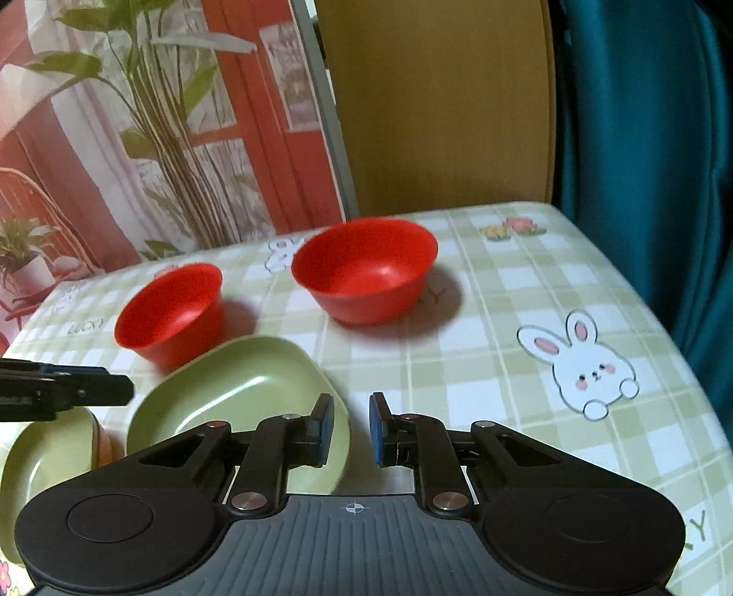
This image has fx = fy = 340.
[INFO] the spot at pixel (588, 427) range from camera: 17.3 centimeters.
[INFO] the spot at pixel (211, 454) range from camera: 7.0 centimeters.
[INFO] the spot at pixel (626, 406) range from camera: 17.2 centimeters.
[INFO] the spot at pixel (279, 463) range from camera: 6.9 centimeters.
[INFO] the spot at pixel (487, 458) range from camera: 7.1 centimeters.
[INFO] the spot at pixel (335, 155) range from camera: 41.8 centimeters.
